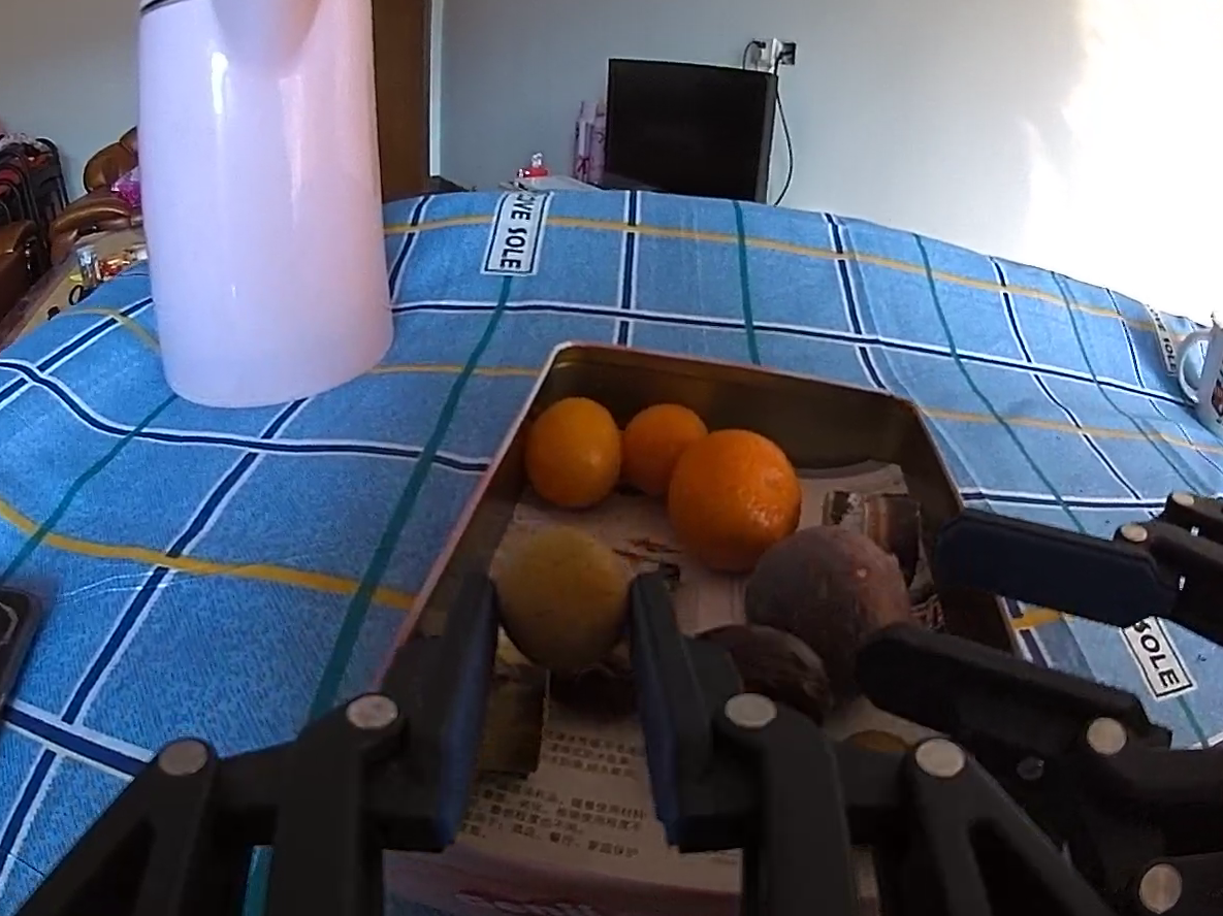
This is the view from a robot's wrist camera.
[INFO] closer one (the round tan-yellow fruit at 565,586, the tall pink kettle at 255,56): The round tan-yellow fruit.
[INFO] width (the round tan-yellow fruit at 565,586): 25 mm.
